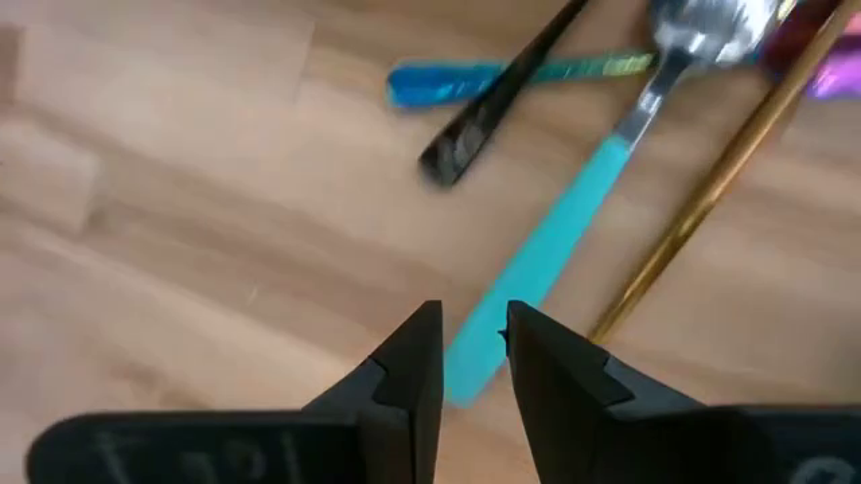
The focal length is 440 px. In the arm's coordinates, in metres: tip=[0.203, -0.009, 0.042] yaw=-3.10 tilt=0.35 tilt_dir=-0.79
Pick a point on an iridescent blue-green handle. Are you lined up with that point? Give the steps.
Iridescent blue-green handle: pixel (571, 69)
Where the gripper would land: (502, 278)
Error right in the picture ~ 0.022 m
Error up in the picture ~ 0.073 m
Picture right, in the arm's axes = (cos(yaw), sin(yaw)) = (cos(-3.10), sin(-3.10)) = (-0.999, -0.042)
Picture up, in the arm's axes = (-sin(yaw), cos(yaw)) = (0.042, -0.999)
Move = error right * picture right + error up * picture up = 0.022 * (-0.999, -0.042) + 0.073 * (0.042, -0.999) = (-0.019, -0.074) m
Goal = tip + move = (0.203, -0.009) + (-0.019, -0.074) = (0.184, -0.083) m
Distance to move = sqrt((-0.019)**2 + (-0.074)**2) = 0.076 m
Lined up (within 0.02 m)? 0.076 >= 0.02, so no
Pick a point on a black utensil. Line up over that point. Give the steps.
Black utensil: pixel (505, 93)
Where the gripper would land: (502, 278)
Error right in the picture ~ 0.000 m
Error up in the picture ~ 0.066 m
Picture right, in the arm's axes = (cos(yaw), sin(yaw)) = (cos(-3.10), sin(-3.10)) = (-0.999, -0.042)
Picture up, in the arm's axes = (-sin(yaw), cos(yaw)) = (0.042, -0.999)
Move = error right * picture right + error up * picture up = 0.000 * (-0.999, -0.042) + 0.066 * (0.042, -0.999) = (0.003, -0.066) m
Goal = tip + move = (0.203, -0.009) + (0.003, -0.066) = (0.206, -0.075) m
Distance to move = sqrt(0.003**2 + (-0.066)**2) = 0.066 m
Lined up before moving (within 0.02 m)? 0.066 >= 0.02, so no
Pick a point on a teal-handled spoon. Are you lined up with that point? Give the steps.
Teal-handled spoon: pixel (565, 242)
Where the gripper would land: (502, 278)
Error right in the picture ~ 0.022 m
Error up in the picture ~ 0.013 m
Picture right, in the arm's axes = (cos(yaw), sin(yaw)) = (cos(-3.10), sin(-3.10)) = (-0.999, -0.042)
Picture up, in the arm's axes = (-sin(yaw), cos(yaw)) = (0.042, -0.999)
Move = error right * picture right + error up * picture up = 0.022 * (-0.999, -0.042) + 0.013 * (0.042, -0.999) = (-0.021, -0.014) m
Goal = tip + move = (0.203, -0.009) + (-0.021, -0.014) = (0.182, -0.023) m
Distance to move = sqrt((-0.021)**2 + (-0.014)**2) = 0.025 m
Lined up (within 0.02 m)? 0.025 >= 0.02, so no
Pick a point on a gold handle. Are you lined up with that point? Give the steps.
Gold handle: pixel (715, 188)
Where the gripper would land: (502, 278)
Error right in the picture ~ 0.069 m
Error up in the picture ~ 0.032 m
Picture right, in the arm's axes = (cos(yaw), sin(yaw)) = (cos(-3.10), sin(-3.10)) = (-0.999, -0.042)
Picture up, in the arm's axes = (-sin(yaw), cos(yaw)) = (0.042, -0.999)
Move = error right * picture right + error up * picture up = 0.069 * (-0.999, -0.042) + 0.032 * (0.042, -0.999) = (-0.068, -0.035) m
Goal = tip + move = (0.203, -0.009) + (-0.068, -0.035) = (0.135, -0.044) m
Distance to move = sqrt((-0.068)**2 + (-0.035)**2) = 0.076 m
Lined up (within 0.02 m)? 0.076 >= 0.02, so no
